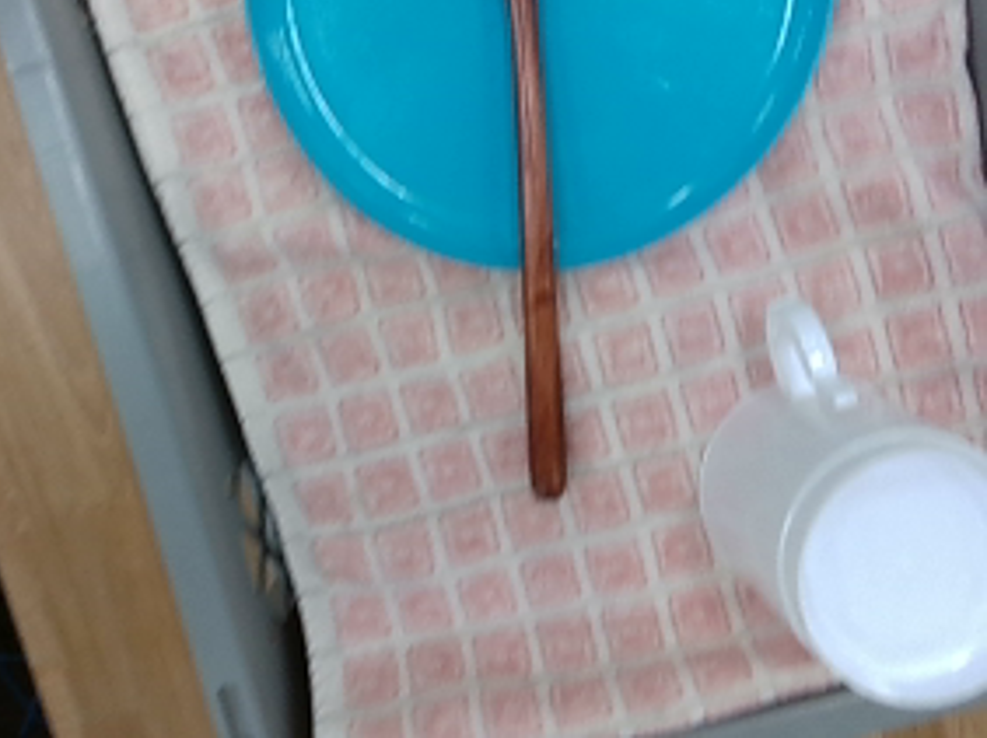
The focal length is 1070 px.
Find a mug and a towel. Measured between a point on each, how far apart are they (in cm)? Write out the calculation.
Mug: at (866, 529), depth ≈ 26.9 cm
Towel: at (358, 389), depth ≈ 35.7 cm
Difference in the image plane ≈ 13.7 cm
Depth difference = 35.7 − 26.9 = 8.8 cm
Distance = √(difference in the image plane² + depth difference²) = √(13.7² + 8.8²) = 16.3 cm
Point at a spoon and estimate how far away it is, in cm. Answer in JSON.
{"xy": [533, 250], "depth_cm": 33.0}
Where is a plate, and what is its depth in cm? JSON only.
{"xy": [673, 75], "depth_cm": 33.0}
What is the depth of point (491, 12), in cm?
33.0
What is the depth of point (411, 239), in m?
0.340
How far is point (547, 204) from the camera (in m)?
0.329
